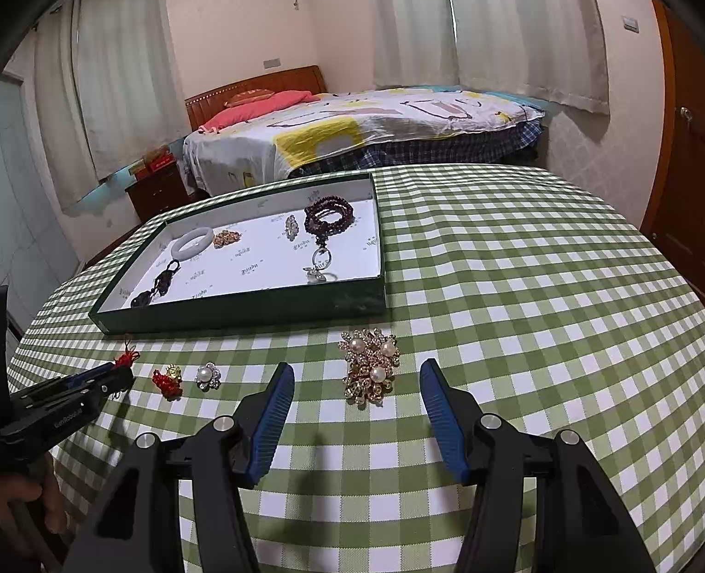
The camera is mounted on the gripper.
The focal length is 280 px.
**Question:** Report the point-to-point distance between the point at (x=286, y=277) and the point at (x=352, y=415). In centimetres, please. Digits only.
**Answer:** 14.4

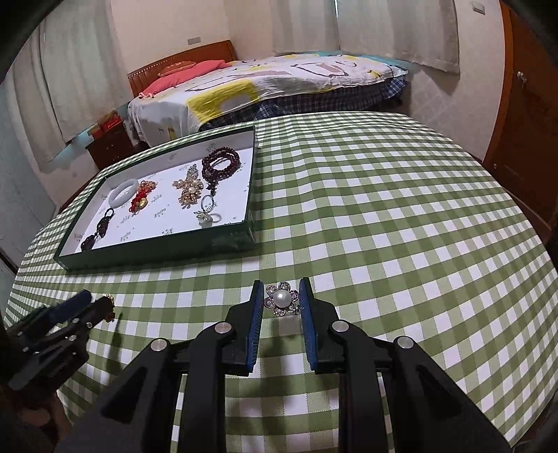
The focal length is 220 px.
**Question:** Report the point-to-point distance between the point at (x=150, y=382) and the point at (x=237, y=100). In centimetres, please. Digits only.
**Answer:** 64.9

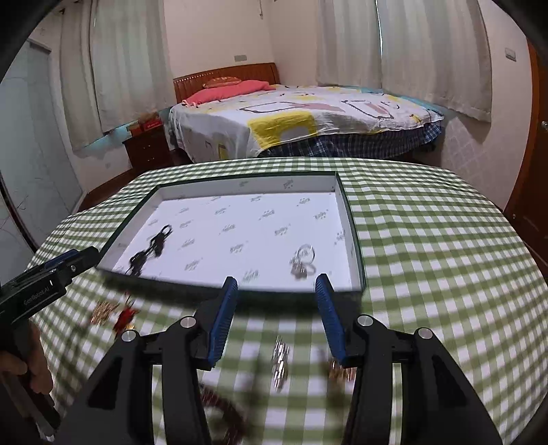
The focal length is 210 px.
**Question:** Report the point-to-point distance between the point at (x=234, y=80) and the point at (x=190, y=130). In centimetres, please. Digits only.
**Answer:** 120.1

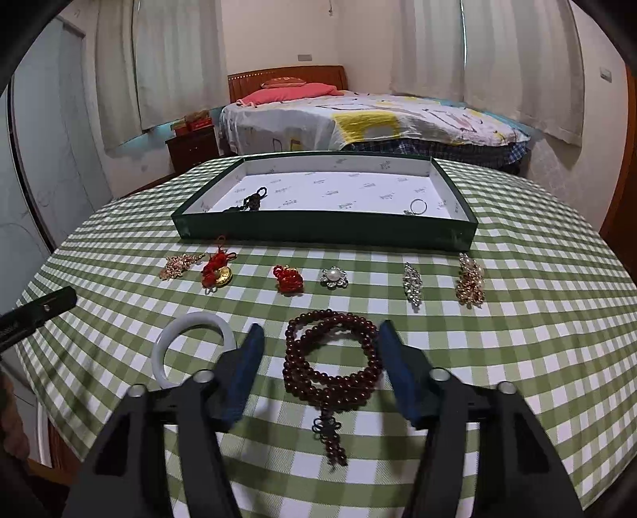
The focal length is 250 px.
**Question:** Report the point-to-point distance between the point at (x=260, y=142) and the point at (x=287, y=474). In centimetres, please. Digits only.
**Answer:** 123.2

